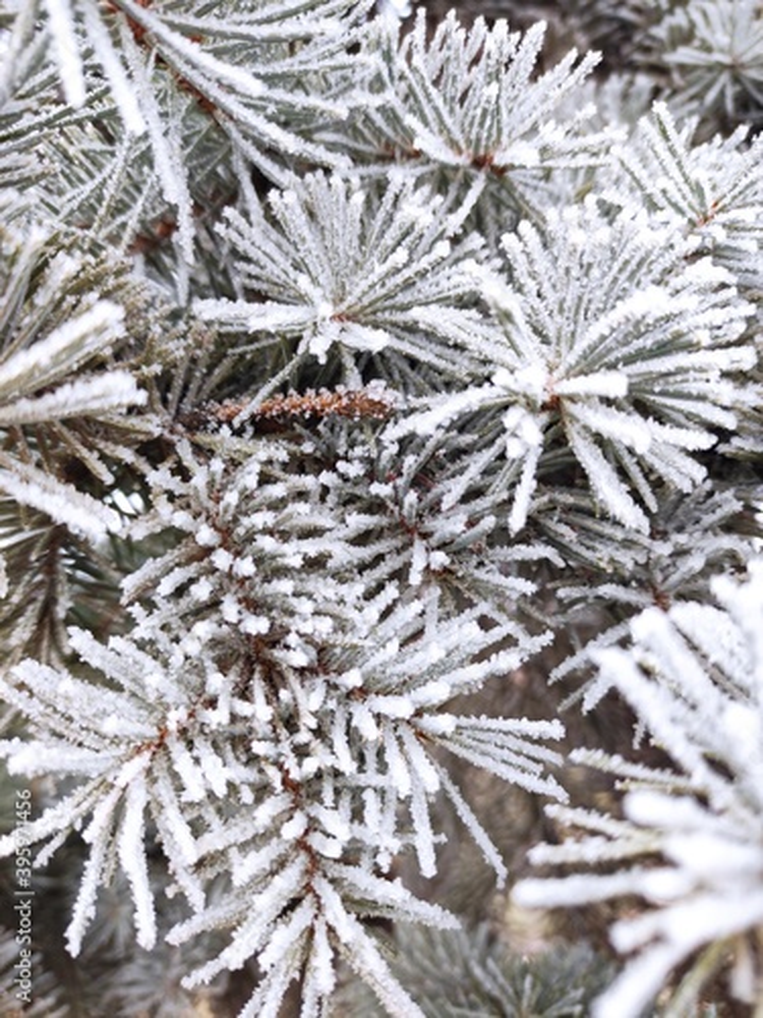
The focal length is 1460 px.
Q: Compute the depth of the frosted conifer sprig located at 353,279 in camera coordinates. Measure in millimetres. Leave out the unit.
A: 255
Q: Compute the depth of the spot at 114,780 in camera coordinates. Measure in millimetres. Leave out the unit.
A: 234
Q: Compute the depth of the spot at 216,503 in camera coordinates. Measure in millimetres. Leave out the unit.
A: 252
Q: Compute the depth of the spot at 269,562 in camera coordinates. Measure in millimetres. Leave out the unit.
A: 244
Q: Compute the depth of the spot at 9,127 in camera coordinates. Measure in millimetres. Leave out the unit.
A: 240
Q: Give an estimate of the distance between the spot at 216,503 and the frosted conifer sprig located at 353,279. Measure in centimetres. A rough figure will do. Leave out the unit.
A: 5
